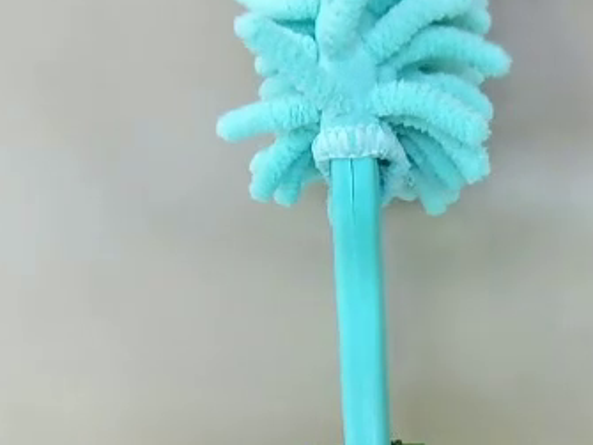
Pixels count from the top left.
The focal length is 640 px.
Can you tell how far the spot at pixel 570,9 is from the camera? about 22.7 cm
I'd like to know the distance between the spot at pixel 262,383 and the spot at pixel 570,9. about 19.3 cm
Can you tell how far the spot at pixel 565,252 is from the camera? about 22.4 cm
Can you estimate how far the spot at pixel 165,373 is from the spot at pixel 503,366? about 14.0 cm
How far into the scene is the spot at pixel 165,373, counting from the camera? about 26.7 cm
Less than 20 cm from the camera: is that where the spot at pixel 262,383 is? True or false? false
